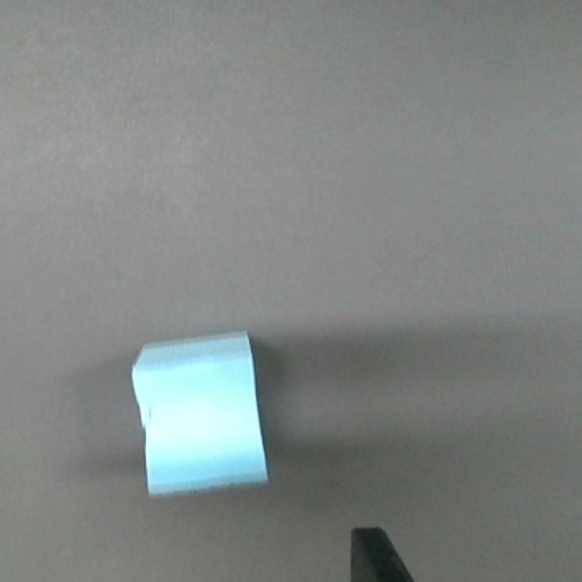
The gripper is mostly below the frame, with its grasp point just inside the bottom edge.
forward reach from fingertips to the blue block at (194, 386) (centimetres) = 13
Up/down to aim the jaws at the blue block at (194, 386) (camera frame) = up
